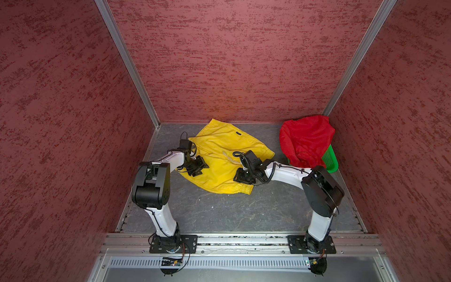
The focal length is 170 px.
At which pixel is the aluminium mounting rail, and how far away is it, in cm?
(349, 244), 77.1 cm
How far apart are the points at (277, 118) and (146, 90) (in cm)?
89.9
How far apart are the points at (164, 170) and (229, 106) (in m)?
0.732
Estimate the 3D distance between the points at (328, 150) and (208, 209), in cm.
75.6
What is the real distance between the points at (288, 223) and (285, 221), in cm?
1.2
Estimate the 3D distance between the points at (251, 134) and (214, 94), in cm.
36.3
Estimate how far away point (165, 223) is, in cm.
58.4
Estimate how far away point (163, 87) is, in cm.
104.8
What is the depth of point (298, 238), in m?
0.765
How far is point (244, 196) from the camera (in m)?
0.899
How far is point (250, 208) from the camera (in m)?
0.858
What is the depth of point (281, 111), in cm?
118.6
